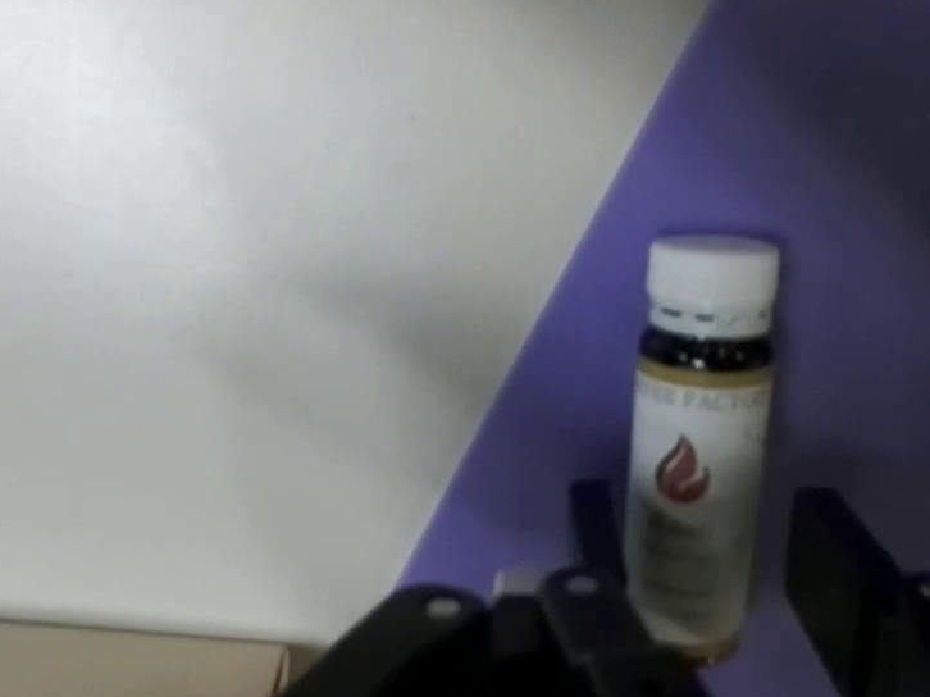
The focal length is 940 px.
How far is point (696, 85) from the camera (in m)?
0.160
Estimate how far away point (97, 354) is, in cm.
16.8
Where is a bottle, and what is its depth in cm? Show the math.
Position in the image: (714, 273)
Edges: (632, 441), (763, 453)
Size in the image = √((763 − 632)² + (453 − 441)²) = 132 px
Actual size ≈ 2.3 cm
Depth = focal length × actual size ÷ size in the image = 940 × 2.3 ÷ 132 = 16.4 cm
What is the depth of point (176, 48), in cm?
15.0
